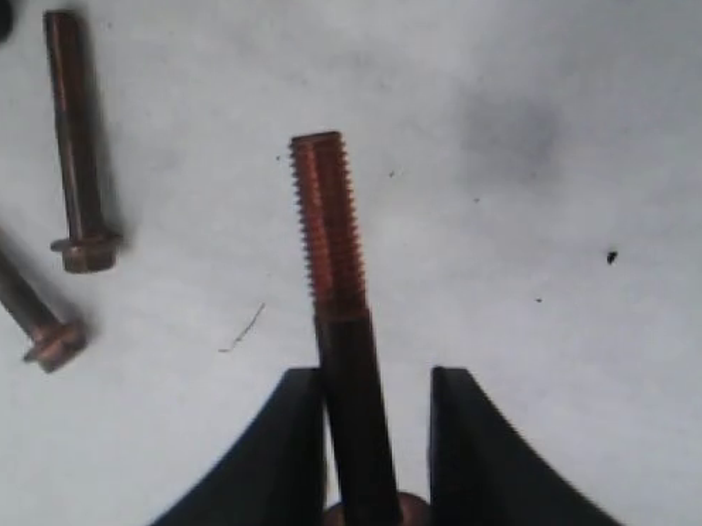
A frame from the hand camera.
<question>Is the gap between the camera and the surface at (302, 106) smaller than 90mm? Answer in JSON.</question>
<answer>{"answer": false}</answer>
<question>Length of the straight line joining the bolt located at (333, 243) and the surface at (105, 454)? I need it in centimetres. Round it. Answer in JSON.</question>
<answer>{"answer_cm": 18}</answer>
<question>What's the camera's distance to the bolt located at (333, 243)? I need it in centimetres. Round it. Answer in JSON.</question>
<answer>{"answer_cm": 11}</answer>
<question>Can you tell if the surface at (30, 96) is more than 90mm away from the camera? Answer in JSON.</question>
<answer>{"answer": true}</answer>
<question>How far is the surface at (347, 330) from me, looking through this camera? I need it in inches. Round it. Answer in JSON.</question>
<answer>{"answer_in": 4}</answer>
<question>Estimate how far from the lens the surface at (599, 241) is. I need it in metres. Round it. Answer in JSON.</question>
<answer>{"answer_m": 0.20}</answer>
